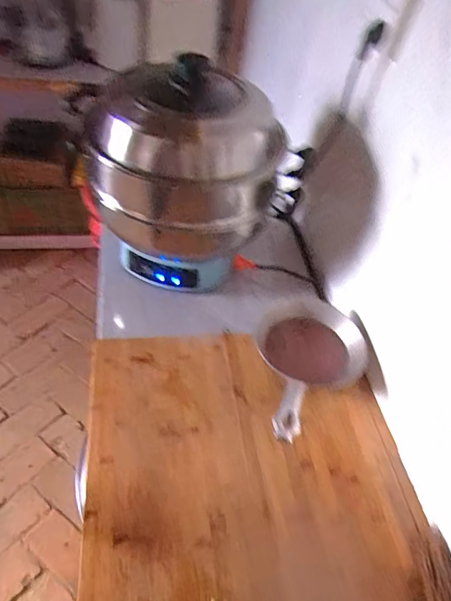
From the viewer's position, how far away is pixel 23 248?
2140 millimetres

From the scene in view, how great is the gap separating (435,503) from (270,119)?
676mm

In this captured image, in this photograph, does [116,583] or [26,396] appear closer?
[116,583]

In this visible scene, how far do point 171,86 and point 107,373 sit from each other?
1.674 feet

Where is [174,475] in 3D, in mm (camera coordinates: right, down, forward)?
(-77, 263, 657)

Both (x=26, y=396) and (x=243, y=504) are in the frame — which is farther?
(x=26, y=396)

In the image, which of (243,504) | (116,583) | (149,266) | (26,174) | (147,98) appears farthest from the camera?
(26,174)

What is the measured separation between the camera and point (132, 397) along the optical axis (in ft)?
2.439

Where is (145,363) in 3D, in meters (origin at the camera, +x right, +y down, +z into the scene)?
(-0.144, 0.113, 0.791)

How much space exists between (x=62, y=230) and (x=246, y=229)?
150.6 centimetres

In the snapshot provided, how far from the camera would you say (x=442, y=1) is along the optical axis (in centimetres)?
57.6

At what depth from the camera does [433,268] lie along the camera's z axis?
80.7 cm

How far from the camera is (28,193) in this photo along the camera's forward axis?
198.0 cm

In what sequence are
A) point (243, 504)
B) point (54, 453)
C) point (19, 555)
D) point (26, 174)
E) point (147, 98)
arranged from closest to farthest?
point (243, 504) < point (147, 98) < point (19, 555) < point (54, 453) < point (26, 174)

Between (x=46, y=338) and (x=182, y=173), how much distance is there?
1209 mm

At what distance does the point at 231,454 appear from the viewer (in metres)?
0.685

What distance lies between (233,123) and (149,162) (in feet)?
0.537

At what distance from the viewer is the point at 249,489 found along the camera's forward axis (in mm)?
655

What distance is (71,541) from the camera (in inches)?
50.34

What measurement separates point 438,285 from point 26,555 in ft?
4.253

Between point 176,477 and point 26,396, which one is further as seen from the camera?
point 26,396

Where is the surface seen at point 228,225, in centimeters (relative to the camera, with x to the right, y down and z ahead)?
(0.6, -13.3, 77.9)

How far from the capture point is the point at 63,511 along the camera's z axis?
132.4 cm
